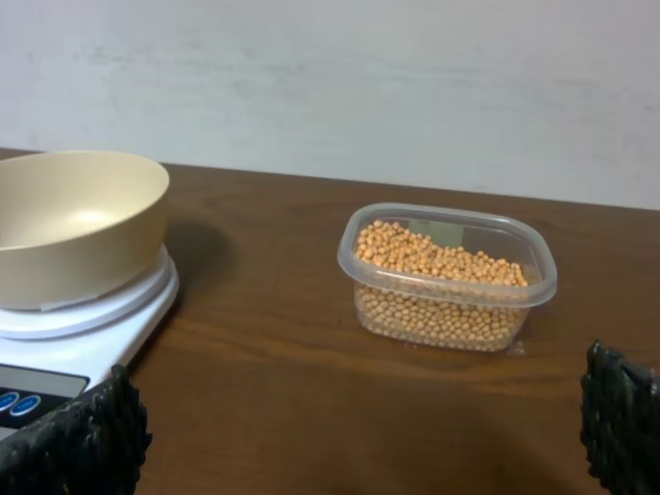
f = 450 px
Distance from the claw tips to the bowl at (40, 226) is estimated at 39.2 centimeters.
The remaining forward travel before the fingers are even with the small white digital scale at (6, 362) is 15.6 centimeters.
For the fingers to line up with the small white digital scale, the hand should shift 22.3 centimeters to the left.
